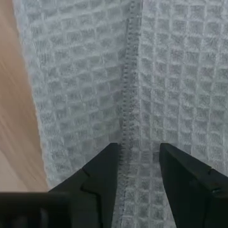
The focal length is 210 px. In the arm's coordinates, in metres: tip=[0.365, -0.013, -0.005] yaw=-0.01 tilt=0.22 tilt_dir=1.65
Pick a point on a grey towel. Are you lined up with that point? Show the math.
Grey towel: pixel (170, 75)
Where the gripper would land: (138, 149)
Error right in the image ≈ 0.016 m
Error up in the image ≈ 0.039 m
Image right, in the arm's axes = (cos(yaw), sin(yaw)) = (cos(-0.01), sin(-0.01)) = (1.000, -0.010)
Image up, in the arm's axes = (-sin(yaw), cos(yaw)) = (0.010, 1.000)
Move = error right * image right + error up * image up = 0.016 * (1.000, -0.010) + 0.039 * (0.010, 1.000) = (0.016, 0.039) m
Target = tip + move = (0.365, -0.013) + (0.016, 0.039) = (0.381, 0.026) m
Length of the move = sqrt(0.016^2 + 0.039^2) = 0.042 m
Lined up (within 0.02 m)? 0.042 >= 0.02, so no
